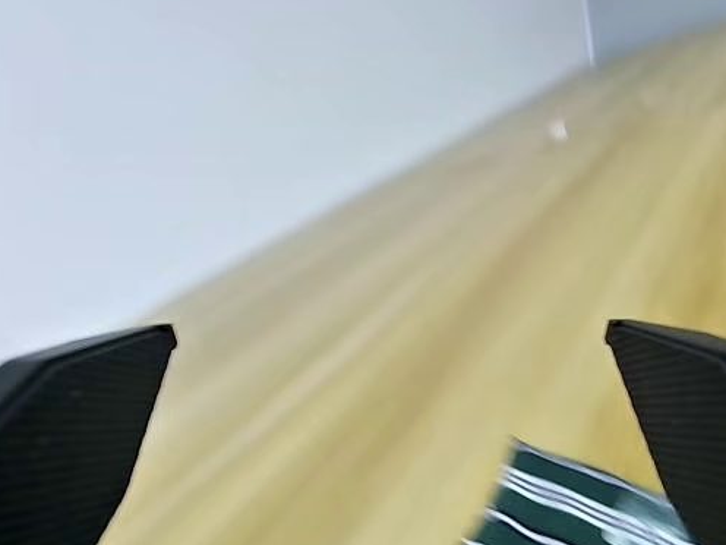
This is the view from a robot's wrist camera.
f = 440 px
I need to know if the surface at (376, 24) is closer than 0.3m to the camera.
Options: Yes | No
No
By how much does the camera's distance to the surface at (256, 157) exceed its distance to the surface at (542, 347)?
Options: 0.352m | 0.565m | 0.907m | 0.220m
0.352m
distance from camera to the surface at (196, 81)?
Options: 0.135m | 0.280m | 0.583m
0.583m
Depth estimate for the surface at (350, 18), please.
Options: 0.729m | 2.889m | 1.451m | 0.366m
0.729m
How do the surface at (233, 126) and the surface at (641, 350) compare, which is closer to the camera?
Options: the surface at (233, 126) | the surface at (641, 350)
the surface at (641, 350)
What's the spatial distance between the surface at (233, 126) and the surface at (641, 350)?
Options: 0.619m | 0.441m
0.619m
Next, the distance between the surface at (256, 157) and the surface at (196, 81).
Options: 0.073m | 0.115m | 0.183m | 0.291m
0.115m
